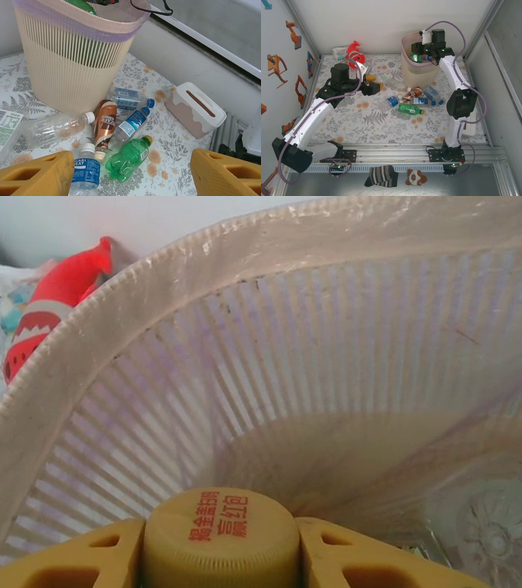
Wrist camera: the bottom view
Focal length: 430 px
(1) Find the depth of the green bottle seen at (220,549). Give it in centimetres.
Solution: 7.3
